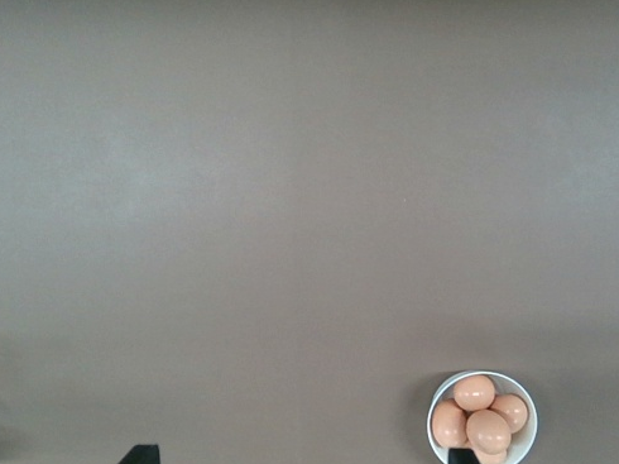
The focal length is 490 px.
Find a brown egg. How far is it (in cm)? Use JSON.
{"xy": [486, 430], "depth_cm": 50.0}
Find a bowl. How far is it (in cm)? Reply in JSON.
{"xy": [504, 384], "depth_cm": 54.7}
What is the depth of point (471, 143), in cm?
53.5
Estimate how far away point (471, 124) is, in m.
0.532
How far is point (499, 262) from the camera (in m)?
0.548
